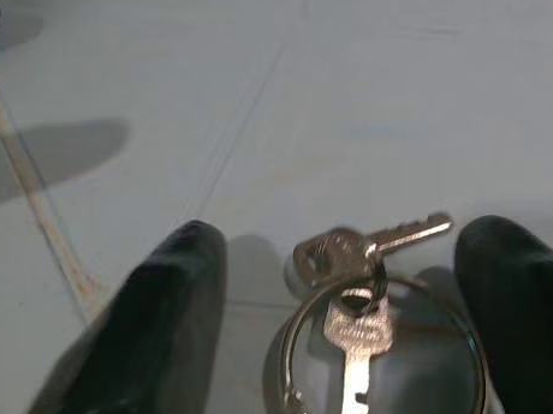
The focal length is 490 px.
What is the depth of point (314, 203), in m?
0.13
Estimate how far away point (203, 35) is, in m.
0.17
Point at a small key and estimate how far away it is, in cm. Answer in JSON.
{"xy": [334, 252], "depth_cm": 11.4}
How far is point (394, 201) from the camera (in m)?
0.13
